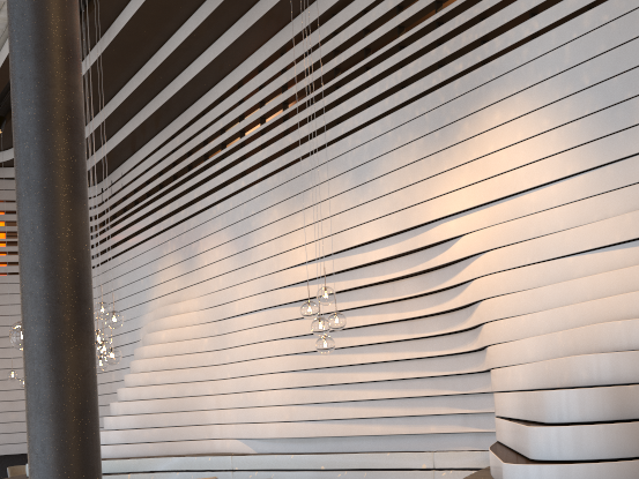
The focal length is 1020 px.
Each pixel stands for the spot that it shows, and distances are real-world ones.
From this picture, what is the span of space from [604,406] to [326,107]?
19.0ft

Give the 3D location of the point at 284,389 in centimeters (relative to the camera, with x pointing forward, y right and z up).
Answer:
(1097, -38, -163)

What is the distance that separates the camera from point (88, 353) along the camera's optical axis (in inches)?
215

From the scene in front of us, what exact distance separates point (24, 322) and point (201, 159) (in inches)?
324

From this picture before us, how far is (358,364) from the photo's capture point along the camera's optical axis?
10.2 meters

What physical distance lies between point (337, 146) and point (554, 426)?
5331 millimetres

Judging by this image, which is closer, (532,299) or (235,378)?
(532,299)

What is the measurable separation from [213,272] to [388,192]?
4.18 meters

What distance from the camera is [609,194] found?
6.60 m

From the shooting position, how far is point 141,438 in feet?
41.8

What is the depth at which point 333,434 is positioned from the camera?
1043 cm

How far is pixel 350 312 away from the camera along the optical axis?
9.99m

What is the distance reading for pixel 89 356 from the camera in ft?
17.9

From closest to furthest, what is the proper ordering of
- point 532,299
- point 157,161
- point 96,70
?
point 532,299 < point 96,70 < point 157,161

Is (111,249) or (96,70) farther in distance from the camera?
(111,249)

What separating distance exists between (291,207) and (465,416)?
2937 mm

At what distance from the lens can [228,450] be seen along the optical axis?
1213cm

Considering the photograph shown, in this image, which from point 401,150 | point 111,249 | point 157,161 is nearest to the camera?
point 401,150

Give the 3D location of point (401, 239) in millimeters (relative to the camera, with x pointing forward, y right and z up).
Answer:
(8924, 719, -4)

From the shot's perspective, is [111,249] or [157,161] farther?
[111,249]

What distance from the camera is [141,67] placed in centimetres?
1320

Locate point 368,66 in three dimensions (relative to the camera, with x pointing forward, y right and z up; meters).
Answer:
(9.60, 0.45, 1.58)

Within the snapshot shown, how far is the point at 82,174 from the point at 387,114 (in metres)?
4.14
